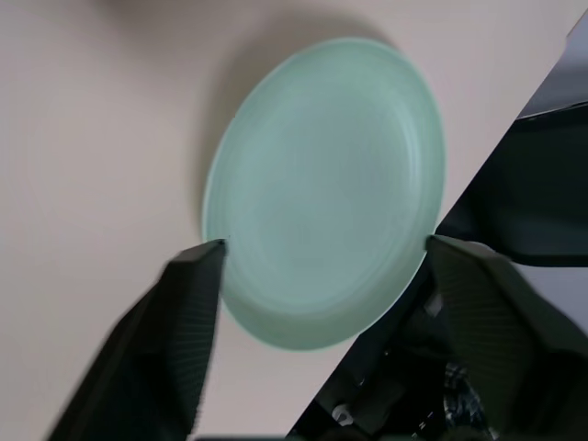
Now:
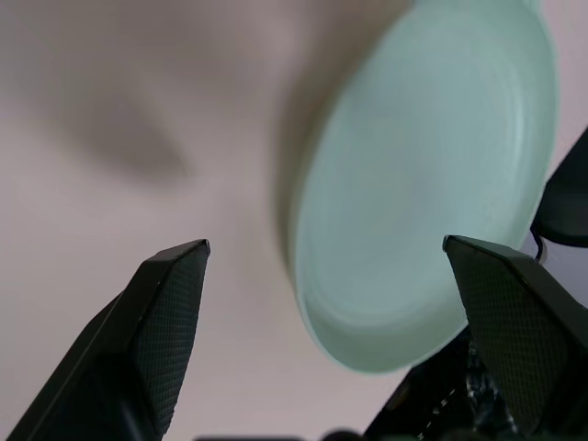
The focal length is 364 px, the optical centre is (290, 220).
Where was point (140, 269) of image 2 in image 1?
on the gripper
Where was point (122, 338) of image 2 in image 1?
on the gripper
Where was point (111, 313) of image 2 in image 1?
on the gripper
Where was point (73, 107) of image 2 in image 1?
out of view
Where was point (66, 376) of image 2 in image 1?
on the gripper
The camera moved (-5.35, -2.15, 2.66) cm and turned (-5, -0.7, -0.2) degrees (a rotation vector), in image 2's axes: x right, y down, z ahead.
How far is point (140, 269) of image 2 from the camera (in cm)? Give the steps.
Same point in image 1: it moves with the camera, so can't triangulate
Depth by eye ≈ 7.6 cm
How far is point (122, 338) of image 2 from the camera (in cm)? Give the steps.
Same point in image 1: it moves with the camera, so can't triangulate
Depth by eye ≈ 6.1 cm
